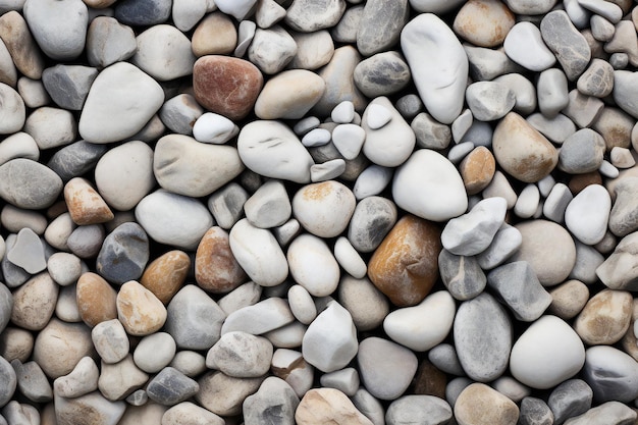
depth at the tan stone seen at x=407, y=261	0.64 metres.
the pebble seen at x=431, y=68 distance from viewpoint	0.65 metres.
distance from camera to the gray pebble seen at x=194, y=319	0.65 metres.
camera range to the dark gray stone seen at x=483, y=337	0.64 metres.
